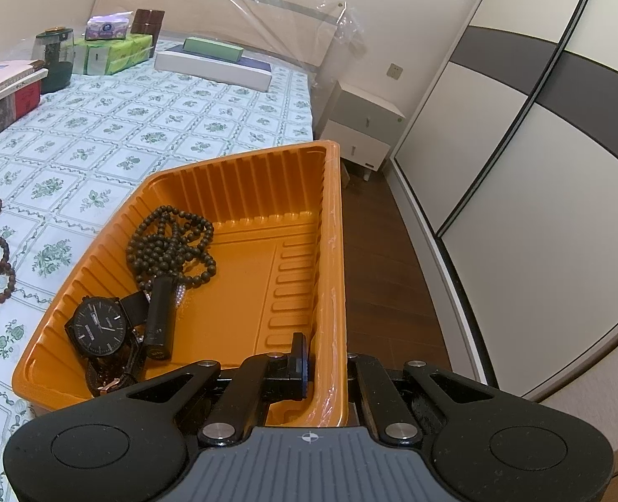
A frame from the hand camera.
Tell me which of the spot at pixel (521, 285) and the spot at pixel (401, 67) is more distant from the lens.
spot at pixel (401, 67)
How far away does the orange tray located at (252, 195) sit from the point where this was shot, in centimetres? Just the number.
30.5
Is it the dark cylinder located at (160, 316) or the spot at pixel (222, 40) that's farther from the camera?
spot at pixel (222, 40)
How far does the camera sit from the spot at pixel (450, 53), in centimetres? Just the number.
151.0
